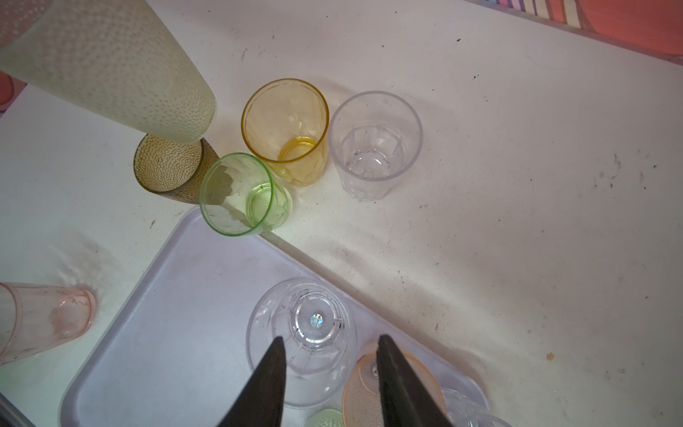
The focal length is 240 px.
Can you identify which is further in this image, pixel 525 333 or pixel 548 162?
pixel 548 162

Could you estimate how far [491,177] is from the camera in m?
0.293

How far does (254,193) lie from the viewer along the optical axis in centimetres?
30.4

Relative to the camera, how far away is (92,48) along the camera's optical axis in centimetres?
11.7

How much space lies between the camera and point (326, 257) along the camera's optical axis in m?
0.282

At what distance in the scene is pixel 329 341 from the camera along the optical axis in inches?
10.14

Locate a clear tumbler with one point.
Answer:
[301,325]

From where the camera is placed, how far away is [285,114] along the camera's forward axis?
10.90 inches

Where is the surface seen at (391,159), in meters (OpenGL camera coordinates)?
(0.075, 0.061, -0.293)

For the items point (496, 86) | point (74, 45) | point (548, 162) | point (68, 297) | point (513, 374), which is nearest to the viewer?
point (74, 45)

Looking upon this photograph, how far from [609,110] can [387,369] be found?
442 millimetres

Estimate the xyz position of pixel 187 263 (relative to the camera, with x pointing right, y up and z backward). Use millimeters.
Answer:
(-173, -56, -290)

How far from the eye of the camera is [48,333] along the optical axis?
243 millimetres

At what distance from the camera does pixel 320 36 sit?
0.361 m

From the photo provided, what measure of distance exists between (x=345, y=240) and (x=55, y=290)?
12.50 inches

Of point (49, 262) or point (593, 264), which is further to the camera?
point (49, 262)

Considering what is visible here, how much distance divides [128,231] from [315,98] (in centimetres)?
28.2

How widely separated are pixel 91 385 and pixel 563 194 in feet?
1.890
